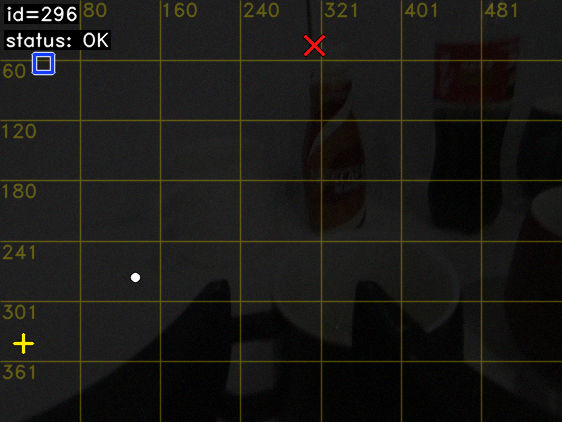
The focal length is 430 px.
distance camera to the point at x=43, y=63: 389mm.
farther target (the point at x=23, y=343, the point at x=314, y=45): The point at x=314, y=45.
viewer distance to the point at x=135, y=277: 358mm.
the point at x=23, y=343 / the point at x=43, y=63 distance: 240mm.
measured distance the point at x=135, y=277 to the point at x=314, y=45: 273mm.
